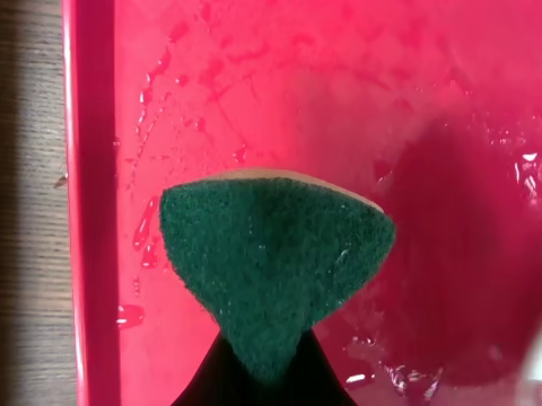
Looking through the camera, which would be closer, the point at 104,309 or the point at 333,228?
the point at 333,228

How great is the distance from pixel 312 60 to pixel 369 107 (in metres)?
0.033

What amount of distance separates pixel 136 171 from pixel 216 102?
4.3cm

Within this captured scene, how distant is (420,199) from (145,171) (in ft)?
0.410

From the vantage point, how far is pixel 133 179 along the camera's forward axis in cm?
14.9

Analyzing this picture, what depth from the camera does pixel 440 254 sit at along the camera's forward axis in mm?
181

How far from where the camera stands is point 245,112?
152 mm

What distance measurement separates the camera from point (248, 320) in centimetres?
7.1

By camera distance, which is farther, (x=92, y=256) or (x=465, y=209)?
(x=465, y=209)

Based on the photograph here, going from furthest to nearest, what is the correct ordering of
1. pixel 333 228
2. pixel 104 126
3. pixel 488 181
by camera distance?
pixel 488 181 > pixel 104 126 > pixel 333 228

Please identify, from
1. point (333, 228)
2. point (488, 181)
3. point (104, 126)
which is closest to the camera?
point (333, 228)

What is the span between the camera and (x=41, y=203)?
144 mm

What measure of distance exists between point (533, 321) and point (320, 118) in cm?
16.4

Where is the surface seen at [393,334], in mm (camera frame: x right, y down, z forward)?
(62, 66, 184)

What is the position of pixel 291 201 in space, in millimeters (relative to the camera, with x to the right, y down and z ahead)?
(4, 0, 72)

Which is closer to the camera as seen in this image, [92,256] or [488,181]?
[92,256]

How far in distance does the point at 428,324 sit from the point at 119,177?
0.164 m

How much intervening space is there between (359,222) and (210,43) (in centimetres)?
10.6

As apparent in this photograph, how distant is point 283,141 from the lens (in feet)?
0.514

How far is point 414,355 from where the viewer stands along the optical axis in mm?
189

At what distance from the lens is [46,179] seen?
0.469 ft

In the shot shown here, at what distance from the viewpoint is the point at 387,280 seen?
7.01 inches

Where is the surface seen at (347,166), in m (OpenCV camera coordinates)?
(0.034, -0.016, 0.164)
